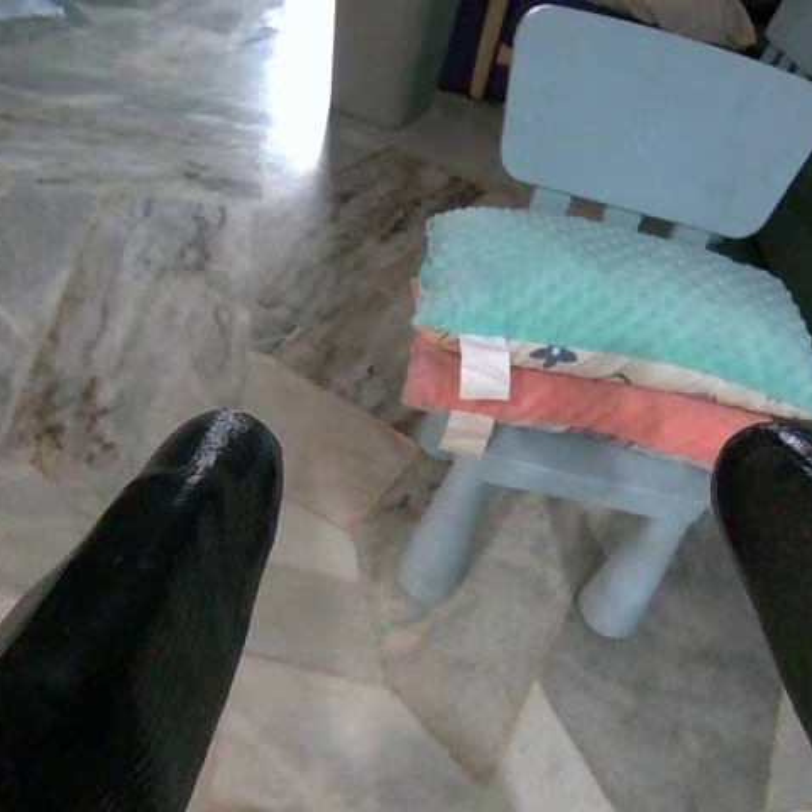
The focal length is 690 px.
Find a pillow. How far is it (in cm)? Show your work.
Pixel: (518, 274)
Edges: (426, 254), (811, 344)
Span in the image = √((811 − 426)² + (344 − 254)²) = 395 px
Real span ≈ 42.0 cm
Distance = focal length × real span / span in the image = 690 × 42.0 / 395 = 73.4 cm
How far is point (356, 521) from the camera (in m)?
0.98
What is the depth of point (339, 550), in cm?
94.7
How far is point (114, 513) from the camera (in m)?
0.07
